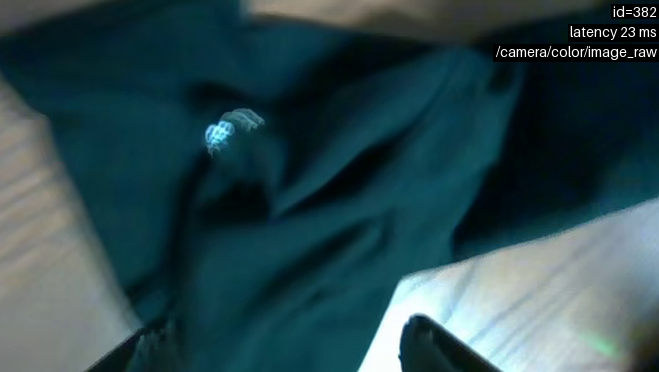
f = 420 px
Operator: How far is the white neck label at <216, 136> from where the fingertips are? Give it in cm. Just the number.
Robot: 17.4
